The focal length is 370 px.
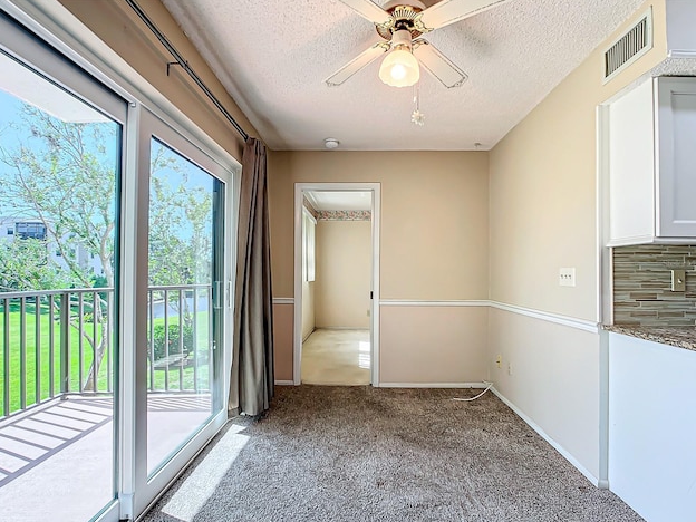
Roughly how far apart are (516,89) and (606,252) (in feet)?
4.11

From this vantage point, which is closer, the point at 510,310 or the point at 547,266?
the point at 547,266

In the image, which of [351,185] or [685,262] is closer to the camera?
[685,262]

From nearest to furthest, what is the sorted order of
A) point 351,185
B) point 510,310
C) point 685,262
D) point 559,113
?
point 685,262
point 559,113
point 510,310
point 351,185

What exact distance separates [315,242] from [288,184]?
358cm

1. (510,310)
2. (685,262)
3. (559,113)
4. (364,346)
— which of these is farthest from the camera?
(364,346)

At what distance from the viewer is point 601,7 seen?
172 cm

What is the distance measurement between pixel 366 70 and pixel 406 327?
239 centimetres

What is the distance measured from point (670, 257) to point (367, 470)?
6.72 ft

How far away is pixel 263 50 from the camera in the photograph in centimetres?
207

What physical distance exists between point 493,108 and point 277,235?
2.28 metres

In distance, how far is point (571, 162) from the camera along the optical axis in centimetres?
227

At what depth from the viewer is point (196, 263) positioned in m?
2.49

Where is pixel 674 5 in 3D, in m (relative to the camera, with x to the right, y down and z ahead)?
(1.39, -1.09, 1.57)

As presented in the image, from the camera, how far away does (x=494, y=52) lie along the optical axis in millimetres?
2082

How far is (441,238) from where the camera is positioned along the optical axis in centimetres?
376

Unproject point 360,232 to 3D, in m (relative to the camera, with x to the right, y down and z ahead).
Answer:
(0.26, -0.57, 7.46)

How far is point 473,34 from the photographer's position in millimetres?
1910

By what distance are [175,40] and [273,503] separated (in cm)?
234

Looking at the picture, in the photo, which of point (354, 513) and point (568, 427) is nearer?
point (354, 513)

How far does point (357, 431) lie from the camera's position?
2.67 metres

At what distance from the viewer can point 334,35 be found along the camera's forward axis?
6.35 ft

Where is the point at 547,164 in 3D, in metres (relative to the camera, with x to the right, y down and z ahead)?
(1.40, -0.68, 2.59)
